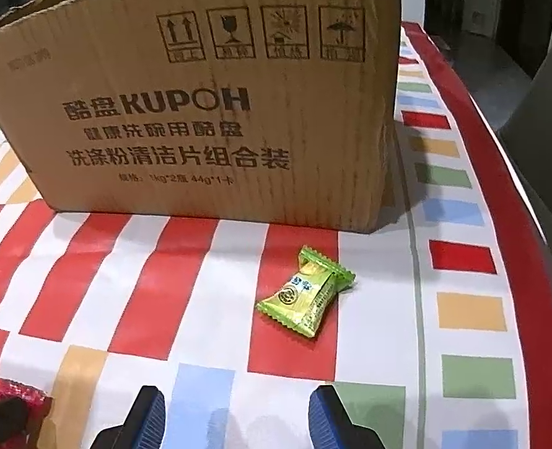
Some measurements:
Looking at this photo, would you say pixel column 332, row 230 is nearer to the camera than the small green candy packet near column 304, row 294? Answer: No
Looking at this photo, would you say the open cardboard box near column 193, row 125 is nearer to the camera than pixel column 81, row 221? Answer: Yes
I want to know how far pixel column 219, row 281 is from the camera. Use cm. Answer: 20 centimeters
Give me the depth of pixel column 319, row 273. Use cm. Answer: 18 centimeters
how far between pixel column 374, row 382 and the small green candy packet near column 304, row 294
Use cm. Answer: 5 centimeters
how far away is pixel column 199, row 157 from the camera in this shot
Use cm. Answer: 20 centimeters
